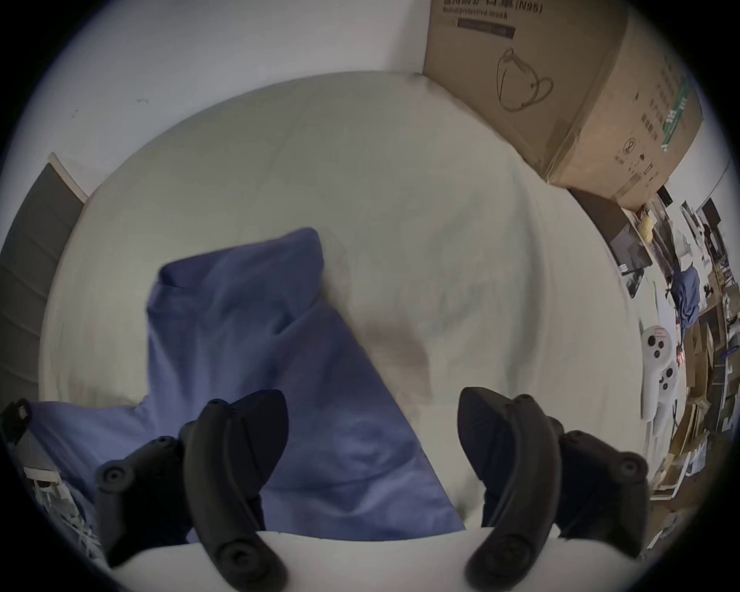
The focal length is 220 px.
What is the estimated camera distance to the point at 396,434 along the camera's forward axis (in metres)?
0.111

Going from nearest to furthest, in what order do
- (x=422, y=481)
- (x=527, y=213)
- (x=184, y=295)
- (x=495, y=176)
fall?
(x=422, y=481) → (x=184, y=295) → (x=527, y=213) → (x=495, y=176)

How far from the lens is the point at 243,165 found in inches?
8.32

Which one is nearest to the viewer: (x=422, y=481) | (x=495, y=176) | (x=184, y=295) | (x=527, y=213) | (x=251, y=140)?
(x=422, y=481)

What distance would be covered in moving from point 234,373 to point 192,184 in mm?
264

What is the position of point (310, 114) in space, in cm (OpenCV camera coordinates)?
(-9.5, -29.3, 26.6)

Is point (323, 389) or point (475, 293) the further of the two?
point (475, 293)

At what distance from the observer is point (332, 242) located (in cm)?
16.4

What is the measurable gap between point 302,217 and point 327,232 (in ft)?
0.095

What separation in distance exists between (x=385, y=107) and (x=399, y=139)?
130mm

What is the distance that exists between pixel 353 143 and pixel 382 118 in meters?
0.099

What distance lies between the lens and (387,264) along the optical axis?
0.515 ft

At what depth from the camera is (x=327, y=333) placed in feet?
0.439

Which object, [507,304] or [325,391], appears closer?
[325,391]

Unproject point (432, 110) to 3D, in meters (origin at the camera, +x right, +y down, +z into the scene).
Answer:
(0.111, -0.329, 0.286)

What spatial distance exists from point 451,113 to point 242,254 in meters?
0.407

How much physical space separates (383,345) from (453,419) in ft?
0.215

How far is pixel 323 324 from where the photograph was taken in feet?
0.445

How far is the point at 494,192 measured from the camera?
0.198m

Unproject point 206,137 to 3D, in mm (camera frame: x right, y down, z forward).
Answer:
(-314, -307, 268)

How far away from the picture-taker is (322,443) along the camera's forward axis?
11.0 centimetres

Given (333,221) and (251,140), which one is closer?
(333,221)

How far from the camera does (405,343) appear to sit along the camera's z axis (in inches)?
5.32
